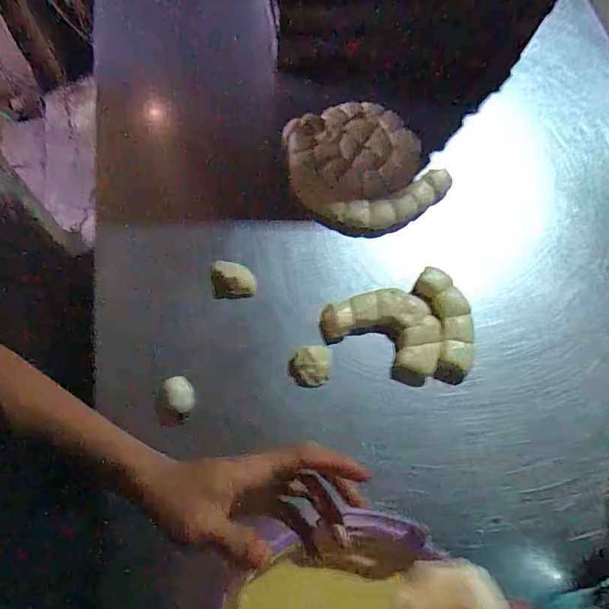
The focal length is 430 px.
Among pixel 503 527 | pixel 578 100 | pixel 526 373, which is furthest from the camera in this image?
pixel 578 100

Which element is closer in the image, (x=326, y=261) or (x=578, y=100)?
(x=326, y=261)

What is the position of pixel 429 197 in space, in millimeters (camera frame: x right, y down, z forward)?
(184, -160, 692)

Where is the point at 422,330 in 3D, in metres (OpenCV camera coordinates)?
(0.150, 0.035, 0.589)

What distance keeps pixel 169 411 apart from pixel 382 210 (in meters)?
0.422

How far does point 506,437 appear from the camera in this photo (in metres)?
0.568

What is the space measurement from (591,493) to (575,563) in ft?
0.266

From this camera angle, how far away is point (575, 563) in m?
0.517

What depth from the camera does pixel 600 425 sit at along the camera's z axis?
586 mm

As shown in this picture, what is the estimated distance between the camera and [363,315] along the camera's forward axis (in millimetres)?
592

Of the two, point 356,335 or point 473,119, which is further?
point 473,119

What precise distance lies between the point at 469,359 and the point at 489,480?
0.146 meters

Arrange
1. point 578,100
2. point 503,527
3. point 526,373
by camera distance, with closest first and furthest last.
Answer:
point 503,527, point 526,373, point 578,100

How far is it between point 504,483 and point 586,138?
0.555m

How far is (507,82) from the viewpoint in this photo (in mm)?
807

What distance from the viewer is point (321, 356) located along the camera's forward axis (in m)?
0.559

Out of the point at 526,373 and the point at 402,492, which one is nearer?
the point at 402,492

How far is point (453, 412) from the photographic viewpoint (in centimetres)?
57.2

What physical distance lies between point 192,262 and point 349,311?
8.59 inches

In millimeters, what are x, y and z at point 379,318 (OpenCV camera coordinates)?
(97, 20, 593)

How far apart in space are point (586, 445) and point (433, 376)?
192 mm

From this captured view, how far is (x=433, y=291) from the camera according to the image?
0.616 metres

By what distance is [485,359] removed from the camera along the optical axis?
23.52 inches
